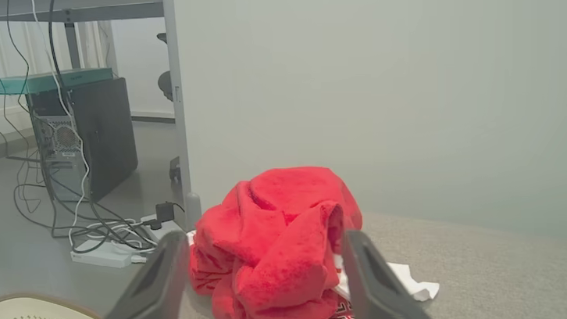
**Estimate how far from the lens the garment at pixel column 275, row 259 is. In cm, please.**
It's roughly 24.5 cm from the lens.

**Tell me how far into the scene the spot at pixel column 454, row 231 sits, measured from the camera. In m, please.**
Roughly 0.461 m from the viewpoint.

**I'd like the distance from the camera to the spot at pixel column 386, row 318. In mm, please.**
The depth is 73 mm.

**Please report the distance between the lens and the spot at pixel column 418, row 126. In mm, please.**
754 mm, roughly.

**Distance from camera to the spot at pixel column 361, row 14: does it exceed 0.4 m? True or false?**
true

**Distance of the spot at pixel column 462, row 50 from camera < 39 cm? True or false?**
false

